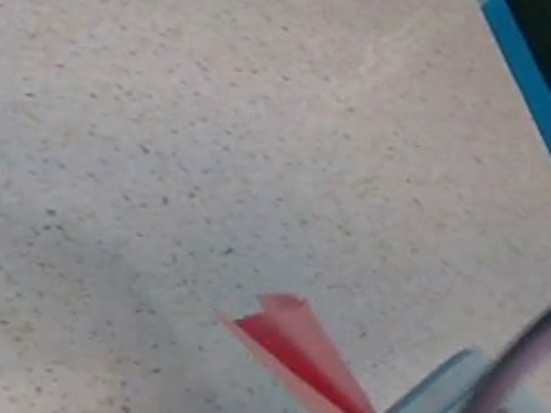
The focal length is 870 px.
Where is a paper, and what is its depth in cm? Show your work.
Position in the image: (284, 335)
Edge pixels: (294, 394), (340, 355)
Size in the image = √((340 - 294)² + (394 - 355)²) = 60 px
True size ≈ 2.5 cm
Depth = focal length · true size / size in the image = 870 · 2.5 / 60 = 36.2 cm
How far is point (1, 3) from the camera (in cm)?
47.9
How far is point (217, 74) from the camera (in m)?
0.56
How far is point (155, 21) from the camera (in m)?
0.55
